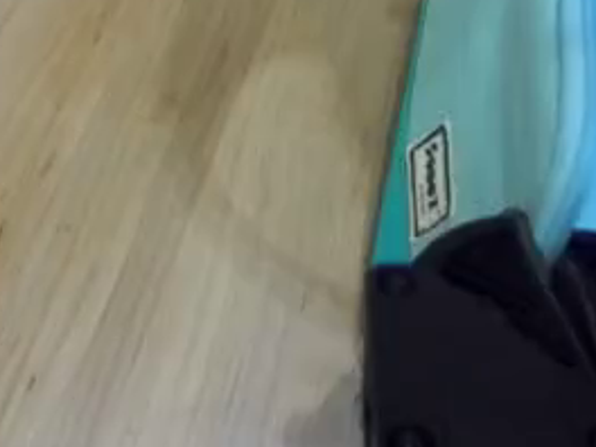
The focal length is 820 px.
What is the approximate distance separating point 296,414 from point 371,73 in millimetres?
136

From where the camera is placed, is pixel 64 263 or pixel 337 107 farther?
pixel 337 107

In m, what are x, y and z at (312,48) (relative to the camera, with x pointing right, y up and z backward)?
(0.006, 0.069, -0.319)

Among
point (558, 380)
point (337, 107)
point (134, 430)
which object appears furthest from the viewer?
point (337, 107)

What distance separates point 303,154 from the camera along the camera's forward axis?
0.293 metres

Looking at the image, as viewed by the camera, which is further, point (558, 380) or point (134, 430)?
point (134, 430)

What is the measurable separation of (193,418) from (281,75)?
13.2cm

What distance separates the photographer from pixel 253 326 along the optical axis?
259 mm

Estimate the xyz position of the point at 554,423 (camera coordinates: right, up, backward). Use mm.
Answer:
(33, -26, -107)

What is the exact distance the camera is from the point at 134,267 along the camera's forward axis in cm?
26.6

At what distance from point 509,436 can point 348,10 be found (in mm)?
253

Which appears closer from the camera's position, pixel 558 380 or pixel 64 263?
pixel 558 380

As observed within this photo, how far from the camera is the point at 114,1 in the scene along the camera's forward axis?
32.2cm

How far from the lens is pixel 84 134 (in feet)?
0.951

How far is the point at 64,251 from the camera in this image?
26.7cm

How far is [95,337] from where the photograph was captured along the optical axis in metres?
0.254

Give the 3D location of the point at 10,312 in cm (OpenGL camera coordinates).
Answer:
(-8.6, -2.6, -25.6)

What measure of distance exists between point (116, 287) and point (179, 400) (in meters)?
0.042

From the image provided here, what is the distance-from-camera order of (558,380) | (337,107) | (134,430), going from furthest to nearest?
(337,107) → (134,430) → (558,380)

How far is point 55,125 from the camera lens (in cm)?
29.1

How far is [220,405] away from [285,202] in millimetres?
72

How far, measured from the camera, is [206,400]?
0.247 meters

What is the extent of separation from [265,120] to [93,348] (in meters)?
0.100
